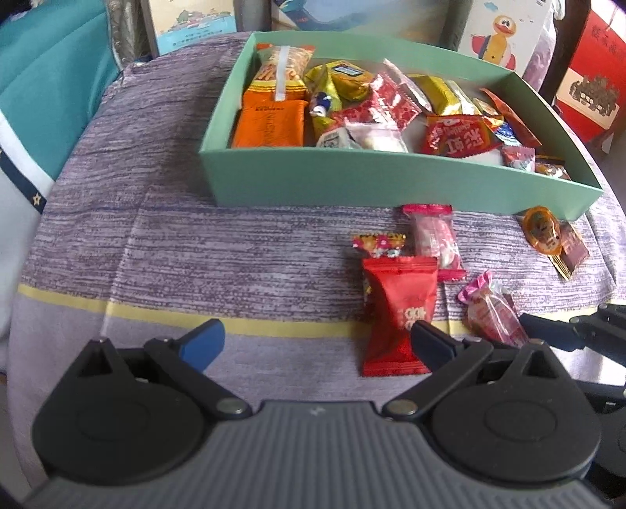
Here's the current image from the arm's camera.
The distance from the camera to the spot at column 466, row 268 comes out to 19.5 cm.
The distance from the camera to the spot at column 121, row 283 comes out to 17.7 cm.
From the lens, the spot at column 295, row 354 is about 16.4 cm away.
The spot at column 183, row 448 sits 4.2 cm from the camera.
